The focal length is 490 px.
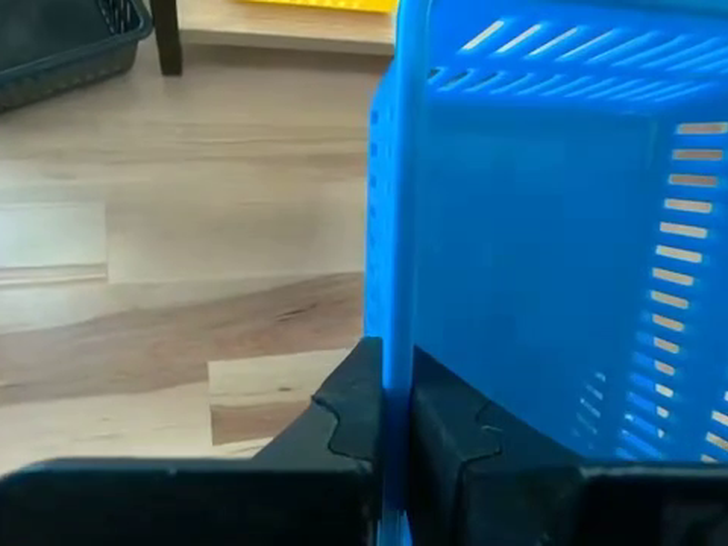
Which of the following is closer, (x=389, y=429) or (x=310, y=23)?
(x=389, y=429)

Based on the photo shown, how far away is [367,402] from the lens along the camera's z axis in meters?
0.074

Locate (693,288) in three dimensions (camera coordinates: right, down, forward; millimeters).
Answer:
(127, 6, 191)

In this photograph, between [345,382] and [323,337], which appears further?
[323,337]

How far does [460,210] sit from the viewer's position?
187 mm

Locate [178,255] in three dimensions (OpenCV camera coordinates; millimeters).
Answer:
(-104, -10, 271)

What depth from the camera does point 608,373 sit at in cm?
21.0

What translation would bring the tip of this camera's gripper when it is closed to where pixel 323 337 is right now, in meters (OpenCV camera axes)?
(-0.030, 0.017, 0.176)

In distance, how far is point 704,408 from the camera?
0.607 feet

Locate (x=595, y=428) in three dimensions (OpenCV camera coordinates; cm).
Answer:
(9.9, 6.7, 21.3)

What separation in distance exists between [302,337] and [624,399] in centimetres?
16.3

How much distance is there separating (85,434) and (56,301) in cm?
7.2

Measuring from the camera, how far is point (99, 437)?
9.78 inches

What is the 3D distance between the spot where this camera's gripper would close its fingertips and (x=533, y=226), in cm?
11.0

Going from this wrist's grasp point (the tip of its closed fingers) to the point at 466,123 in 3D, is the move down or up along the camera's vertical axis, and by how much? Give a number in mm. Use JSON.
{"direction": "up", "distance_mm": 75}

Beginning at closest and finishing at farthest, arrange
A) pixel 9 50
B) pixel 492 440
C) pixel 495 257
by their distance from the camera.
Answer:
pixel 492 440 < pixel 495 257 < pixel 9 50

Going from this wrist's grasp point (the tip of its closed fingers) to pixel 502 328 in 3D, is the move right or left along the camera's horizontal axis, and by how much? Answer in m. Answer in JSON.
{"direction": "right", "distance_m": 0.049}

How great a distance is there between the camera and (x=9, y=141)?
0.254 metres

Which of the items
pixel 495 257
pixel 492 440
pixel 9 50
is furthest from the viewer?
pixel 9 50

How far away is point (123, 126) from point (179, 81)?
0.134ft

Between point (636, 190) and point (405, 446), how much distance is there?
165 millimetres

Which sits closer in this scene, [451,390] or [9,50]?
[451,390]

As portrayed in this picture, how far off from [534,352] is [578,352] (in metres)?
0.020

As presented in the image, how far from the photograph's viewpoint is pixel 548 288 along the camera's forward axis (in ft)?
0.658

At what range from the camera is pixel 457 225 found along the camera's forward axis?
18.8 cm

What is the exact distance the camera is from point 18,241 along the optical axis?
0.833 ft

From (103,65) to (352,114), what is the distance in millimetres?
138
